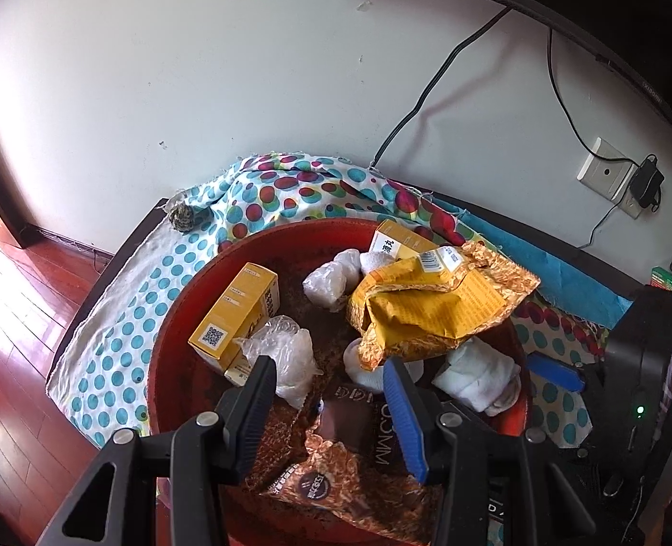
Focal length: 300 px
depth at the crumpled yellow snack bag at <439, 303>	7.7 inches
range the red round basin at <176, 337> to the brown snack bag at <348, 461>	6.6 inches
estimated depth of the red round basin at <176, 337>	8.6 inches
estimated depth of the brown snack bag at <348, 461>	6.0 inches
